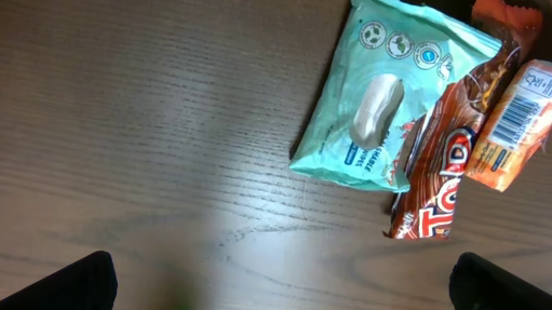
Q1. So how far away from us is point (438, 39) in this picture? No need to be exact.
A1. 7in.

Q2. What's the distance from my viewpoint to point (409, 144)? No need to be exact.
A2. 9in.

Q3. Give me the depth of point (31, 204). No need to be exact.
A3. 10in.

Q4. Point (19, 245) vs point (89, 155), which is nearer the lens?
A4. Point (89, 155).

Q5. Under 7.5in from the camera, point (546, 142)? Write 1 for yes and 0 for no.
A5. 0

